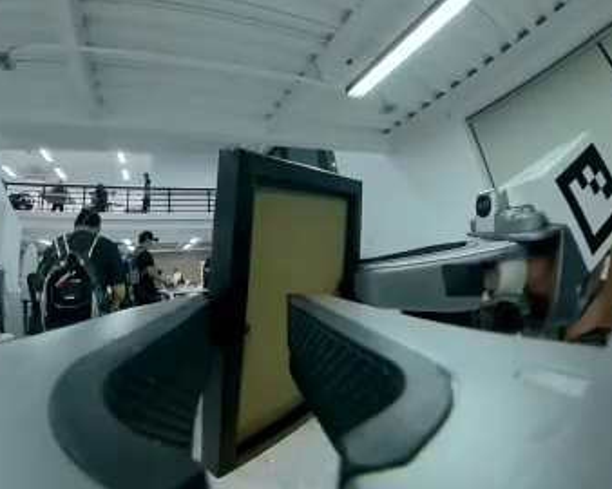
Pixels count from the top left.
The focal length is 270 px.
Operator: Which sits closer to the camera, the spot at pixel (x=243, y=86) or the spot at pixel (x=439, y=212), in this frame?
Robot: The spot at pixel (x=243, y=86) is closest.
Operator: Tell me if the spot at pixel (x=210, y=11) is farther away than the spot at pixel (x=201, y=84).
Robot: No.
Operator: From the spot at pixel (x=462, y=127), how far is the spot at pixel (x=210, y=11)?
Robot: Estimated: 2.59 meters.
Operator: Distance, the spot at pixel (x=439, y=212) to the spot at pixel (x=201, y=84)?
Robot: Roughly 2.71 meters.
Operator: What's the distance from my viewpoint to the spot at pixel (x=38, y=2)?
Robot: Estimated at 0.59 meters.
